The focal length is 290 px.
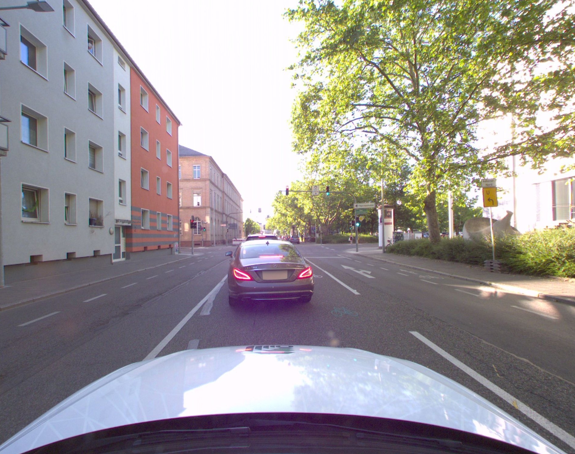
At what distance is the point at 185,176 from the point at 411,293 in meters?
41.7

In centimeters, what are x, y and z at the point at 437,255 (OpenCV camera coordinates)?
(786, 154, 1629)

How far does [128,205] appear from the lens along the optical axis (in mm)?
17264

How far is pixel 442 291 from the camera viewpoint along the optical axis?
26.9 feet

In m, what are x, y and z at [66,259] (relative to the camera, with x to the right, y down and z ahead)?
(-9.66, 1.42, 12.08)

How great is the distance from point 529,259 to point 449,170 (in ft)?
28.3

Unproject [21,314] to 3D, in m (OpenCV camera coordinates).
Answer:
(-5.77, 1.87, 5.88)

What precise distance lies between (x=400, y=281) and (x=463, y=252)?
597 centimetres

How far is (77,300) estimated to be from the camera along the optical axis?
7095mm

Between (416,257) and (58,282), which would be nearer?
(58,282)

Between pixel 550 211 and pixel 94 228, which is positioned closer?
pixel 94 228

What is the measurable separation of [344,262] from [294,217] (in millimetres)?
52066

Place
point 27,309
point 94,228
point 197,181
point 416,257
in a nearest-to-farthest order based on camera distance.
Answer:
point 27,309
point 94,228
point 416,257
point 197,181

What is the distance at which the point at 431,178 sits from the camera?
15.5 m

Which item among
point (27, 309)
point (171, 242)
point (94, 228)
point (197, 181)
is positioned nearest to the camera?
point (27, 309)

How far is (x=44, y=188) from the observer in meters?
10.6

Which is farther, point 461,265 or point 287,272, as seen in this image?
point 461,265

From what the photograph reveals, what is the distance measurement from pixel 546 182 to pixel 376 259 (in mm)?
16655

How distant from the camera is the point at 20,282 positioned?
30.4 ft

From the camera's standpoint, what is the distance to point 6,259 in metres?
8.84

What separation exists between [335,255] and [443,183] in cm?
856

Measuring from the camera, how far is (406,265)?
1519 cm

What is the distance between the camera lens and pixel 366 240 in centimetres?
4866
